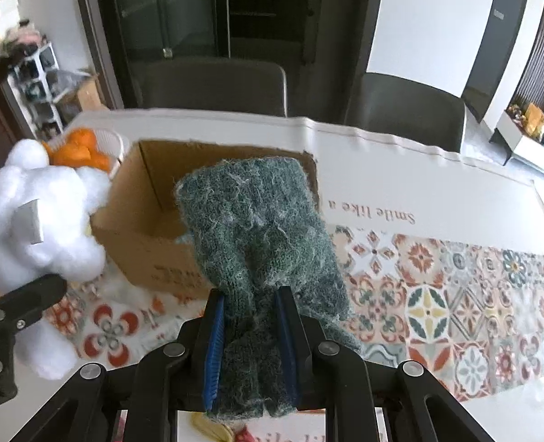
[INFO] lens-to-cardboard box located at (x=154, y=220) distance (cm): 41.1
[INFO] pixel (x=458, y=220) z-depth (cm): 48.6
[INFO] estimated depth of pixel (x=43, y=135) (cm): 145.7
